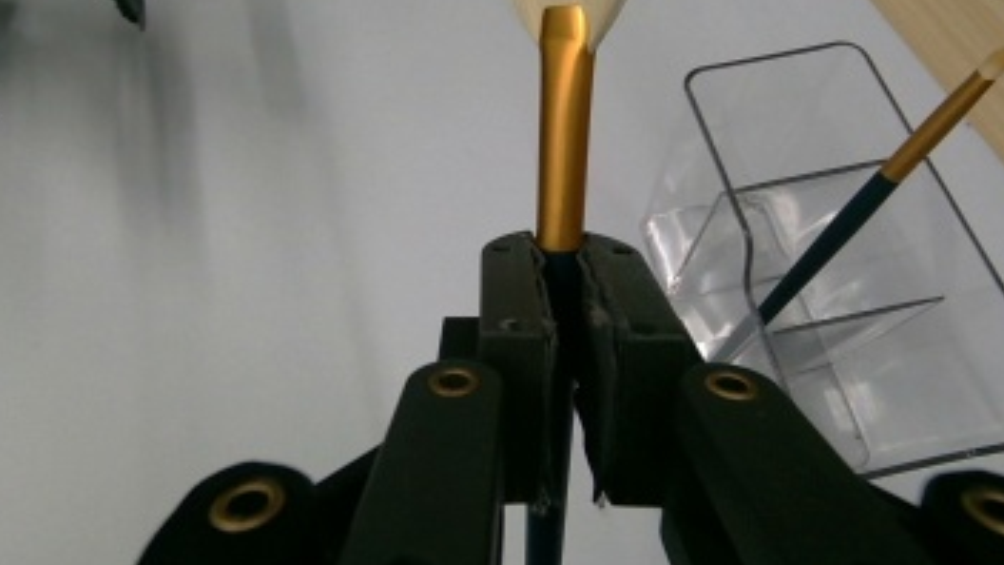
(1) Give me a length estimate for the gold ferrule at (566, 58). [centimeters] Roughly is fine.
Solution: 4 centimeters
